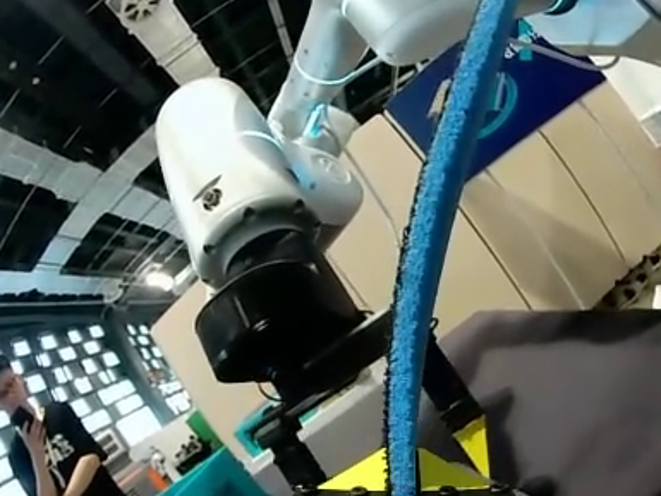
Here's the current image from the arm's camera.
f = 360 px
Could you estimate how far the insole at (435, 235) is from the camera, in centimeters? around 7 centimeters
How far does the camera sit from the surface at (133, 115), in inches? around 179 inches
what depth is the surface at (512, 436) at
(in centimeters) around 28 centimeters
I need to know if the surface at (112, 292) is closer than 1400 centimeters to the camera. yes
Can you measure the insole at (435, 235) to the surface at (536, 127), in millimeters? around 1871 millimeters
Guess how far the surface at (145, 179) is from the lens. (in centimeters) around 559 centimeters
